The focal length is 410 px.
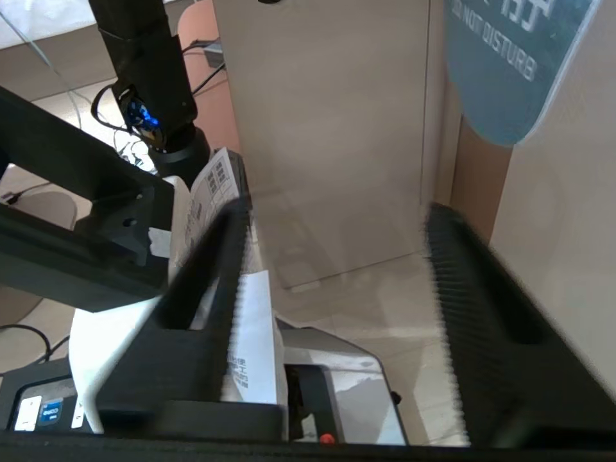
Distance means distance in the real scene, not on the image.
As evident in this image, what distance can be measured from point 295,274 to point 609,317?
0.717 meters

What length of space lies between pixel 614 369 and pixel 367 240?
62.9 cm

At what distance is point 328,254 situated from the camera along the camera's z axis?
1.036 meters

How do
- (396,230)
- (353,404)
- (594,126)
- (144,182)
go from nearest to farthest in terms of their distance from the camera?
(144,182) → (594,126) → (353,404) → (396,230)

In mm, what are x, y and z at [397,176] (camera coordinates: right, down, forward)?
(194, -122, 921)

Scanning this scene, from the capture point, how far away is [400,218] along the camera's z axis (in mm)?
1011

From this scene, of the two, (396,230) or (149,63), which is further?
(396,230)

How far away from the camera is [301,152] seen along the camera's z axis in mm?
827

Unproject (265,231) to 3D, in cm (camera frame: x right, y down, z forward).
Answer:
(-9.8, 0.1, 93.8)

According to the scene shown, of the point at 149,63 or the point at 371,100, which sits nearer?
the point at 149,63

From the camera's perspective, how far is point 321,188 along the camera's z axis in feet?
2.940

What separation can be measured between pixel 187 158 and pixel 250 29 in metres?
0.258

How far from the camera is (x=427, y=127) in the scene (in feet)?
2.831

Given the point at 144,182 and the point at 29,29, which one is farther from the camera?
the point at 29,29

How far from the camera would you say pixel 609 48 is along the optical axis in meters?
0.331

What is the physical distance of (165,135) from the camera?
0.518 metres

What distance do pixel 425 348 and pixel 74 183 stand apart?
32.71 inches

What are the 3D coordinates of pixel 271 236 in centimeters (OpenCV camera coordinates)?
(-8.6, 1.1, 95.5)

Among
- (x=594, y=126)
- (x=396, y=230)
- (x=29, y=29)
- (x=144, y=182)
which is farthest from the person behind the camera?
(x=29, y=29)

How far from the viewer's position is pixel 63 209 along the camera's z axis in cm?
150.3

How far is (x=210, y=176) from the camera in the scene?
13.86 inches

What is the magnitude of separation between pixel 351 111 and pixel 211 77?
0.382m

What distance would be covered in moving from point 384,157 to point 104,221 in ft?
2.315
